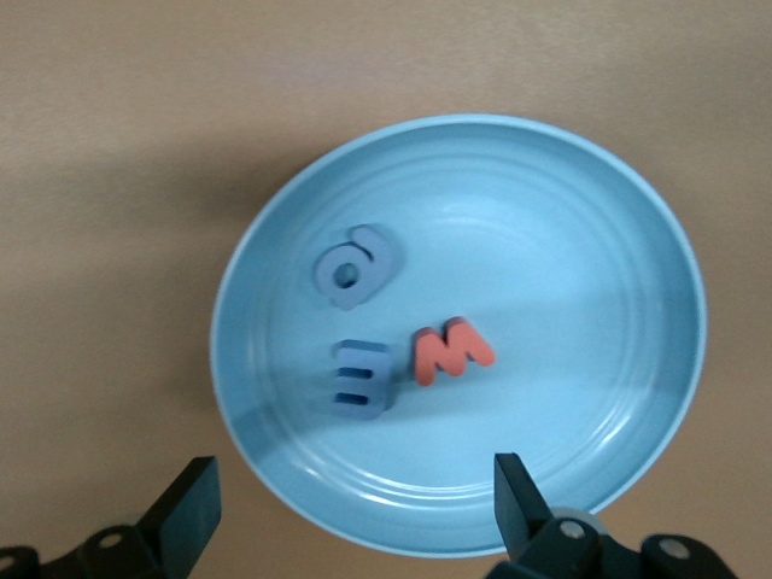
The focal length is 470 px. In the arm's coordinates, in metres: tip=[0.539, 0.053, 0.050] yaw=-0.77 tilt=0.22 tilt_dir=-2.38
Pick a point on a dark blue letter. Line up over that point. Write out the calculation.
Dark blue letter: pixel (360, 379)
Going straight down, the gripper lands at: (363, 392)
Offset right in the picture ≈ -0.001 m
Offset up in the picture ≈ 0.006 m
Picture right, in the arm's axes = (cos(yaw), sin(yaw)) = (cos(-0.77), sin(-0.77)) = (0.718, -0.696)
Picture up, in the arm's axes = (-sin(yaw), cos(yaw)) = (0.696, 0.718)
Move = offset right · picture right + offset up · picture up = -0.001 · (0.718, -0.696) + 0.006 · (0.696, 0.718) = (0.003, 0.005) m
New position = tip + move = (0.539, 0.053) + (0.003, 0.005) = (0.542, 0.058) m
Length of the move = √(0.003² + 0.005²) = 0.006 m
Lined up to begin with (within 0.02 m)? 0.006 < 0.02, so yes
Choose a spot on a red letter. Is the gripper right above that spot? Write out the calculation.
Red letter: pixel (449, 350)
Going straight down, the gripper lands at: (363, 392)
Offset right in the picture ≈ 0.037 m
Offset up in the picture ≈ 0.021 m
Picture right, in the arm's axes = (cos(yaw), sin(yaw)) = (cos(-0.77), sin(-0.77)) = (0.718, -0.696)
Picture up, in the arm's axes = (-sin(yaw), cos(yaw)) = (0.696, 0.718)
Move = offset right · picture right + offset up · picture up = 0.037 · (0.718, -0.696) + 0.021 · (0.696, 0.718) = (0.041, -0.011) m
New position = tip + move = (0.539, 0.053) + (0.041, -0.011) = (0.580, 0.042) m
Length of the move = √(0.041² + (-0.011)²) = 0.042 m
Lined up (within 0.02 m)? 0.042 ≥ 0.02, so no
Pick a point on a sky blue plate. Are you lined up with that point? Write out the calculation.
Sky blue plate: pixel (602, 240)
Going straight down, the gripper lands at: (363, 392)
Offset right in the picture ≈ 0.097 m
Offset up in the picture ≈ 0.067 m
Picture right, in the arm's axes = (cos(yaw), sin(yaw)) = (cos(-0.77), sin(-0.77)) = (0.718, -0.696)
Picture up, in the arm's axes = (-sin(yaw), cos(yaw)) = (0.696, 0.718)
Move = offset right · picture right + offset up · picture up = 0.097 · (0.718, -0.696) + 0.067 · (0.696, 0.718) = (0.116, -0.019) m
New position = tip + move = (0.539, 0.053) + (0.116, -0.019) = (0.655, 0.034) m
Length of the move = √(0.116² + (-0.019)²) = 0.118 m
Lined up (within 0.02 m)? 0.118 ≥ 0.02, so no
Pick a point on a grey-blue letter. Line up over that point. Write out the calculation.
Grey-blue letter: pixel (350, 269)
Going straight down, the gripper lands at: (363, 392)
Offset right in the picture ≈ -0.004 m
Offset up in the picture ≈ 0.055 m
Picture right, in the arm's axes = (cos(yaw), sin(yaw)) = (cos(-0.77), sin(-0.77)) = (0.718, -0.696)
Picture up, in the arm's axes = (-sin(yaw), cos(yaw)) = (0.696, 0.718)
Move = offset right · picture right + offset up · picture up = -0.004 · (0.718, -0.696) + 0.055 · (0.696, 0.718) = (0.035, 0.042) m
New position = tip + move = (0.539, 0.053) + (0.035, 0.042) = (0.574, 0.095) m
Length of the move = √(0.035² + 0.042²) = 0.055 m
Lined up to begin with (within 0.02 m)? 0.055 ≥ 0.02, so no
